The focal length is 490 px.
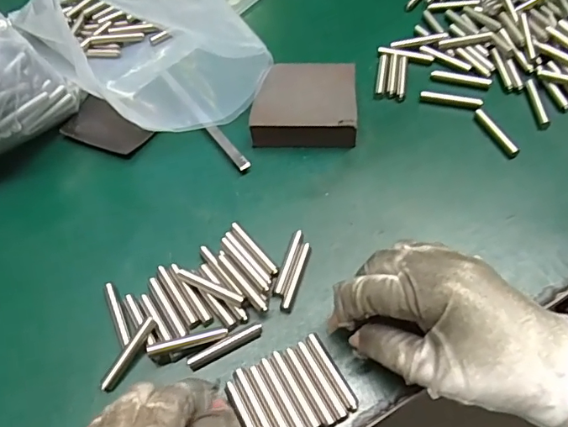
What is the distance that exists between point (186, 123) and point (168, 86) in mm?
49

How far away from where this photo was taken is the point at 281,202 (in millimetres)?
356

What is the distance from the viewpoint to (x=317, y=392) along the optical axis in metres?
0.274

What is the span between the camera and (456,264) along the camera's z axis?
0.251 m

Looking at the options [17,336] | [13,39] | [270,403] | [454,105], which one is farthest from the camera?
[454,105]

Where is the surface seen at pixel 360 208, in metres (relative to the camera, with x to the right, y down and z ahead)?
(0.055, -0.003, 0.349)

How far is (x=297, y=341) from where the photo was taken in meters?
0.295

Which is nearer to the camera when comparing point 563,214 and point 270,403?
point 270,403

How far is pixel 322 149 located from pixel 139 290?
173mm

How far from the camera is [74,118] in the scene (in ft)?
1.351

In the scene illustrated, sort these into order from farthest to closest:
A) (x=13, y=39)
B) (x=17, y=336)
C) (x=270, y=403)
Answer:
(x=13, y=39) → (x=17, y=336) → (x=270, y=403)

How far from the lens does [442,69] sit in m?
0.422

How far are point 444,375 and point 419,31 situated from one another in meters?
0.330

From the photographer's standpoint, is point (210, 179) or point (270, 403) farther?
point (210, 179)

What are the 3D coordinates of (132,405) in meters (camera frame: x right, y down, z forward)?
(-0.073, 0.092, 0.234)

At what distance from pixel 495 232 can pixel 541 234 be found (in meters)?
0.030

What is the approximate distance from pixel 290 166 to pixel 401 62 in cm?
14.6

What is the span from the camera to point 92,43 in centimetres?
45.9

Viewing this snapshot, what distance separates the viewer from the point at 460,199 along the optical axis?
13.89 inches

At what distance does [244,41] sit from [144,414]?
27.1 centimetres

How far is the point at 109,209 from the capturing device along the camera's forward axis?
1.214ft

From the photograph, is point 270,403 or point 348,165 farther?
point 348,165

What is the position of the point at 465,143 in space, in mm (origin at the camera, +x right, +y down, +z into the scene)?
(142, -55, 378)
